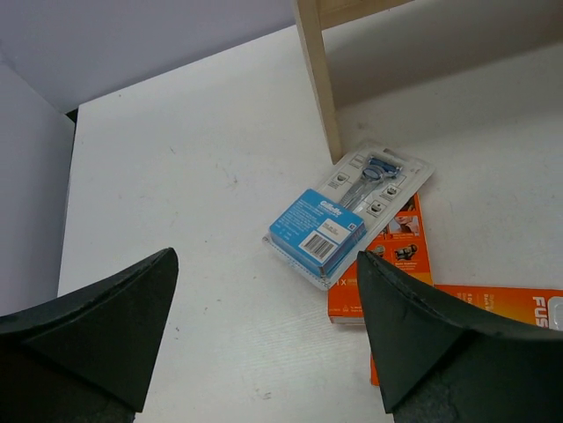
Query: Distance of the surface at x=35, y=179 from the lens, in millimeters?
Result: 561 mm
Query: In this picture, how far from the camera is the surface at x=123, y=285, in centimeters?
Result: 9.9 cm
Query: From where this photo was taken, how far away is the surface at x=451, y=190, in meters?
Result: 0.406 m
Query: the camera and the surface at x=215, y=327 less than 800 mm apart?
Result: Yep
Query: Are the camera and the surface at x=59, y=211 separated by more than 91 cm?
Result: Nope
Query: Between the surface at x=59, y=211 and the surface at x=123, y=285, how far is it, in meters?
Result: 0.593 m
